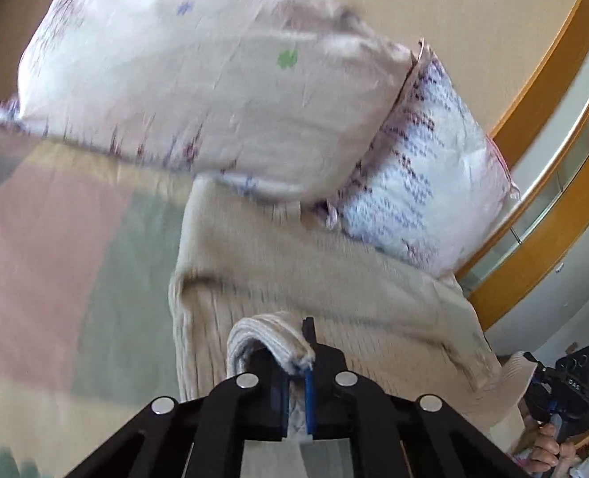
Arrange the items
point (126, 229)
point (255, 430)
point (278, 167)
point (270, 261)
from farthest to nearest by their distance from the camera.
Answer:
point (278, 167) → point (270, 261) → point (126, 229) → point (255, 430)

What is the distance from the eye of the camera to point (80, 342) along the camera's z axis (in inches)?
4.96

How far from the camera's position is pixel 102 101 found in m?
0.211

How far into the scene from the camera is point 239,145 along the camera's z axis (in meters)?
0.299

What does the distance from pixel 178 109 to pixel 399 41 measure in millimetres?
383

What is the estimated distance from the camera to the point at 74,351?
11.9 centimetres

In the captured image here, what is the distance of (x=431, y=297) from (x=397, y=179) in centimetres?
25.2

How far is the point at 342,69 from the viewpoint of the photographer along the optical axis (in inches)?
10.77

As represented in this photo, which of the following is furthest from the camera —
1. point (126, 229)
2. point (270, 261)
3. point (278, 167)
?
point (278, 167)

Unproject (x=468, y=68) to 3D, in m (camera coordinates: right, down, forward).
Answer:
(0.385, -0.394, 0.430)

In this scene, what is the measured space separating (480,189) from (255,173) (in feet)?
1.476

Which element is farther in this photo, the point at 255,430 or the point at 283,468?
the point at 283,468

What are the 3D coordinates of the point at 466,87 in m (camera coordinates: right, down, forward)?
(0.383, -0.354, 0.457)

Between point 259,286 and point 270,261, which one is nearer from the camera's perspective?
point 259,286

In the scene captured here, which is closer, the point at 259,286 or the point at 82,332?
the point at 82,332

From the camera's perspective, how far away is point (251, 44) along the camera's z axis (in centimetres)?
22.7

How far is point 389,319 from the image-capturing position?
0.352 metres

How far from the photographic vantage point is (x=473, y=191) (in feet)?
1.515

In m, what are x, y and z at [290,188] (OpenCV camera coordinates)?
(-0.005, -0.069, 0.364)

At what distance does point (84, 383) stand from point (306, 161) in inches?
12.85

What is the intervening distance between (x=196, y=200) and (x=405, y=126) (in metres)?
0.359

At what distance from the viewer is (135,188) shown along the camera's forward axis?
0.255 meters

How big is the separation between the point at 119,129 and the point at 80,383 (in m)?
0.257
